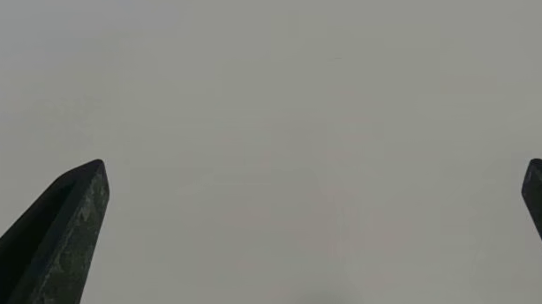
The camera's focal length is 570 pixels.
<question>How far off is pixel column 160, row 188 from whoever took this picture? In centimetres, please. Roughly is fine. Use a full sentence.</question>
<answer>In this image, the depth of pixel column 160, row 188 is roughly 25 cm.</answer>
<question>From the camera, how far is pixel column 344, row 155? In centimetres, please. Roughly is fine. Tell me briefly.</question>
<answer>The depth at pixel column 344, row 155 is 26 cm.</answer>
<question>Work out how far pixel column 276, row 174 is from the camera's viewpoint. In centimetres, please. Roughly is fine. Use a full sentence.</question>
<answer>Judging by eye, pixel column 276, row 174 is 25 cm from the camera.</answer>
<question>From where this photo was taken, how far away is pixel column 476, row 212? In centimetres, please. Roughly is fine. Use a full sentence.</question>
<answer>Measured from the camera, pixel column 476, row 212 is 23 cm away.</answer>
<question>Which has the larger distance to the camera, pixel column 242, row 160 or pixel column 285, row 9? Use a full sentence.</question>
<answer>Between pixel column 242, row 160 and pixel column 285, row 9, the object deeper in the scene is pixel column 285, row 9.</answer>
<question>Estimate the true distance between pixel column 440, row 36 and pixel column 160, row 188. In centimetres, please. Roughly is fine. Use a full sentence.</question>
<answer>The 3D distance between pixel column 440, row 36 and pixel column 160, row 188 comes to 19 cm.</answer>
